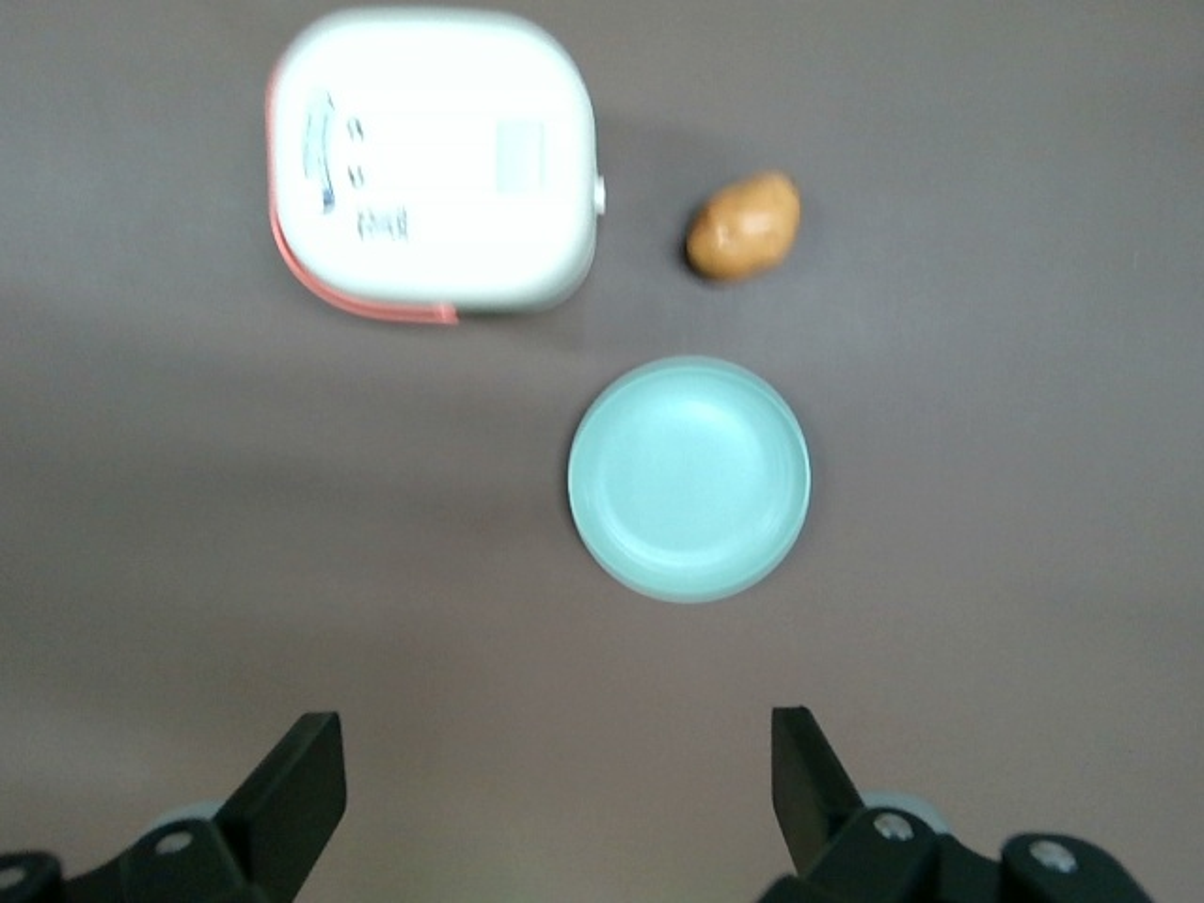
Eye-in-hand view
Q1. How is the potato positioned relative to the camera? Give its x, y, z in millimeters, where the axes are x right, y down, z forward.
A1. (98, -162, 536)

